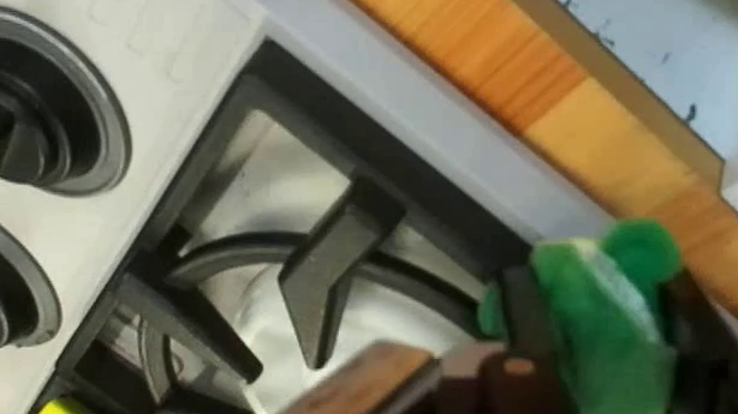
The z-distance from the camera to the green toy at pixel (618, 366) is 14 cm.
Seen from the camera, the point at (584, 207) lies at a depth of 18 cm.
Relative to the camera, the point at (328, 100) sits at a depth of 17 cm.
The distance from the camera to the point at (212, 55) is 18 cm.
